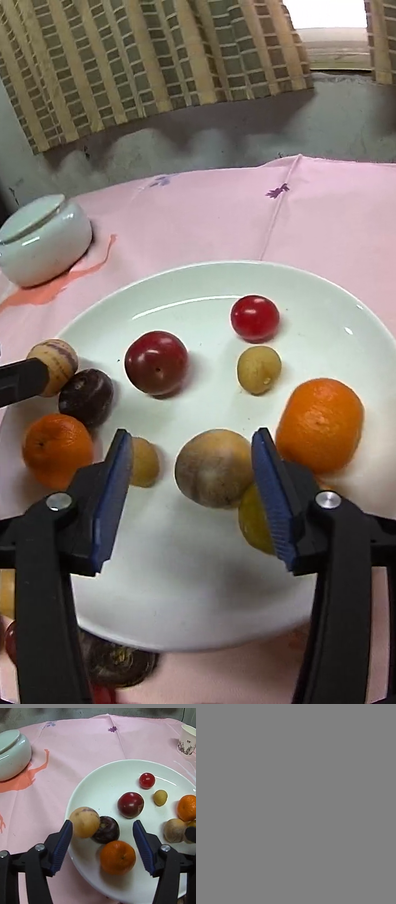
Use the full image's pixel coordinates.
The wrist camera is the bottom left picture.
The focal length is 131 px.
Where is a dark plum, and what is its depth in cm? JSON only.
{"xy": [107, 829], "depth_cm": 17.2}
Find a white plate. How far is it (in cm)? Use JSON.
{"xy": [102, 781], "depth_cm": 23.6}
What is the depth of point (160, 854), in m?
0.072
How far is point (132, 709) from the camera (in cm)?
83.6
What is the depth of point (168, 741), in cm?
37.2
